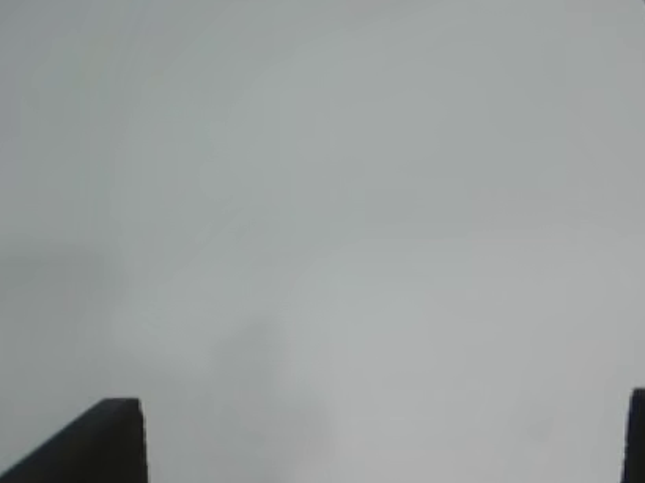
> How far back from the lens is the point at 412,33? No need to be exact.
~0.53 m.
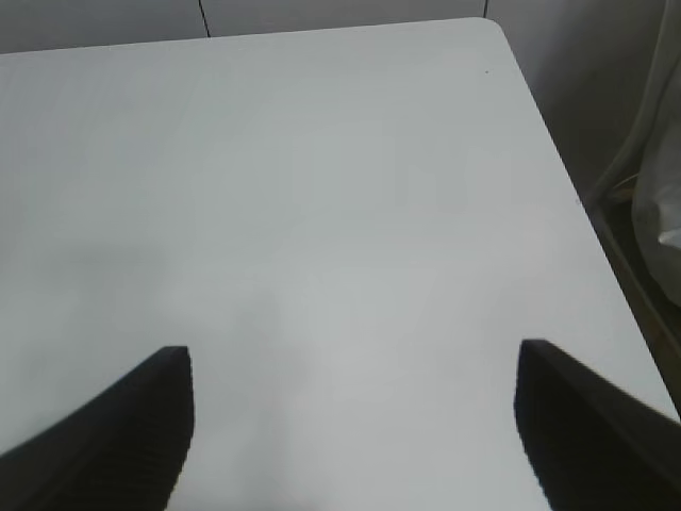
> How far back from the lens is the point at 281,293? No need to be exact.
~0.40 m.
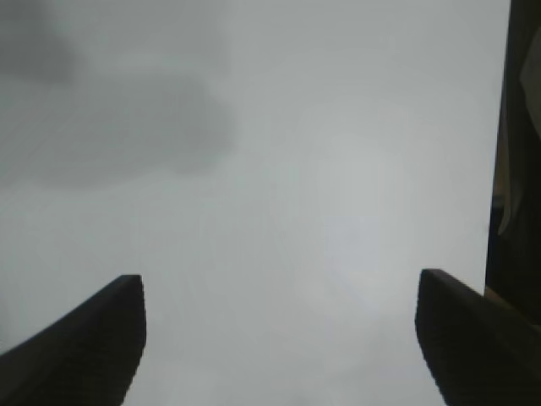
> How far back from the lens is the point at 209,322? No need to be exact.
~0.32 m.
